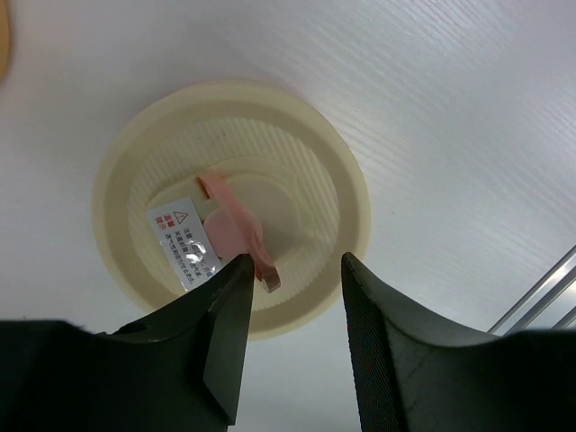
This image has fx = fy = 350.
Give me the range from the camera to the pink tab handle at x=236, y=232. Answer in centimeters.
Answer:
around 16.3 centimeters
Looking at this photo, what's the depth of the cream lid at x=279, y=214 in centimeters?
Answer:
around 18.0 centimeters
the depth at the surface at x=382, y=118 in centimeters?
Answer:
around 19.4 centimeters
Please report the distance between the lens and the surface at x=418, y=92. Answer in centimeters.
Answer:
around 18.9 centimeters
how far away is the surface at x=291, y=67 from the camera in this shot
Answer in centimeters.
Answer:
around 17.9 centimeters
